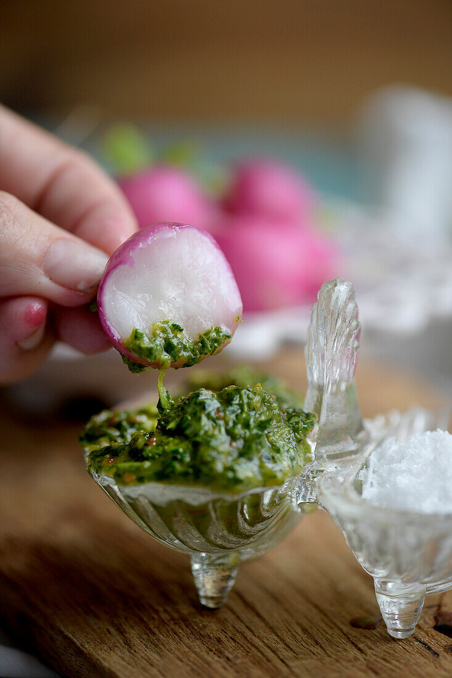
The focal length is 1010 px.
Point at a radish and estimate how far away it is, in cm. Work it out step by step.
Location: (169, 296)
Edge pixels: (161, 368), (176, 223)
Size in the image = √((176 - 161)² + (368 - 223)²) = 146 px
Actual size ≈ 3.1 cm
Depth = focal length · actual size / size in the image = 1010 · 3.1 / 146 = 21.4 cm
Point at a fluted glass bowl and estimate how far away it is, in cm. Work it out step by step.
Location: (210, 524)
Edge pixels: (90, 474), (283, 537)
Size in the image = √((283 - 90)² + (537 - 474)²) = 203 px
Actual size ≈ 4.3 cm
Depth = focal length · actual size / size in the image = 1010 · 4.3 / 203 = 21.4 cm
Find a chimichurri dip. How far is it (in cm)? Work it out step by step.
Location: (205, 439)
Edge pixels: (85, 447), (311, 429)
Size in the image = √((311 - 85)² + (447 - 429)²) = 227 px
Actual size ≈ 4.7 cm
Depth = focal length · actual size / size in the image = 1010 · 4.7 / 227 = 20.9 cm
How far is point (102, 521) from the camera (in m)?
0.277
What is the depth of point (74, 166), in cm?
28.4
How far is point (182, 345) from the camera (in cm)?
21.5
